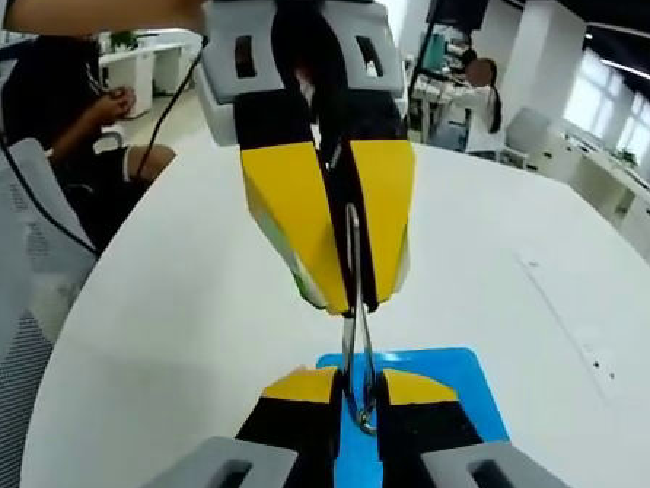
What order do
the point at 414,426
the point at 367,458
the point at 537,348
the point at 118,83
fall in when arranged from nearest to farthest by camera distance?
the point at 414,426 < the point at 367,458 < the point at 537,348 < the point at 118,83

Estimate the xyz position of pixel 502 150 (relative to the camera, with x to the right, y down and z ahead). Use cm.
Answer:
(129.0, -68.8, 192.6)

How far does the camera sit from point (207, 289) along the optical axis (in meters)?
0.289

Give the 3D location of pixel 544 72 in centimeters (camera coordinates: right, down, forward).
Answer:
(280.0, -226.2, 280.1)

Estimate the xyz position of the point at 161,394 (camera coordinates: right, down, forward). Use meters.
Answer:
(-0.130, 0.116, 0.195)

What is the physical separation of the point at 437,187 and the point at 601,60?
5.575 m

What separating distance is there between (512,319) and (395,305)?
0.151 meters

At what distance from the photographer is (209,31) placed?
0.090 m

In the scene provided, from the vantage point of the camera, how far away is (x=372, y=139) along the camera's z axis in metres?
0.088

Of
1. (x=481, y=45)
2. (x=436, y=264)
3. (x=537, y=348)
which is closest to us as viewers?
(x=537, y=348)

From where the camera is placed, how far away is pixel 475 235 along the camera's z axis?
0.453 meters

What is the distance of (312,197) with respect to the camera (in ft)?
0.264

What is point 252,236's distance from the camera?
36.5cm

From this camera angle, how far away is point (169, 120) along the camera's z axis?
2674mm

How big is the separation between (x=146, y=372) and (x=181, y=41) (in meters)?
4.580

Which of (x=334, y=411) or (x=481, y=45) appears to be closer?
(x=334, y=411)

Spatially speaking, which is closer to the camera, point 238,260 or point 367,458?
point 367,458

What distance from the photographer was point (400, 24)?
332.1 cm

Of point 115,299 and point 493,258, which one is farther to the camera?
point 493,258

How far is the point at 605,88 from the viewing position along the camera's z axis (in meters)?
3.065

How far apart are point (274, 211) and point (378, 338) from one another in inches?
9.04

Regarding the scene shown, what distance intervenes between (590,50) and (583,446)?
5.702 meters
